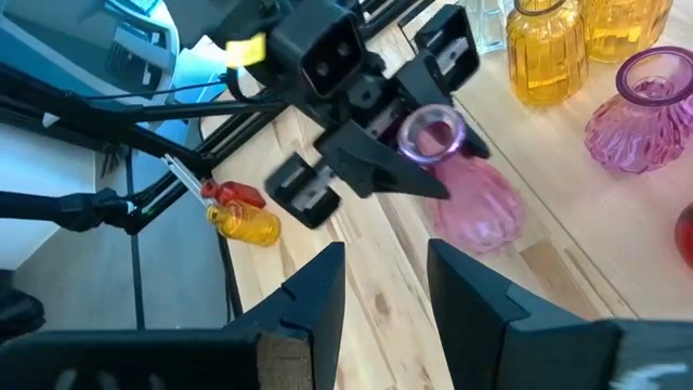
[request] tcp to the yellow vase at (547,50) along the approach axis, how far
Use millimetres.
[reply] 197 mm
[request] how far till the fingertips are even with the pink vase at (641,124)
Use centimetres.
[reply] 13.3 cm
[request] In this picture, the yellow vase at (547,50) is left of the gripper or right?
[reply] Right
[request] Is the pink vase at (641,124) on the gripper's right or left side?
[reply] Right
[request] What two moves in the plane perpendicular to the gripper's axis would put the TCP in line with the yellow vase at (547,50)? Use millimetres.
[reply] 138 mm right, then 66 mm up
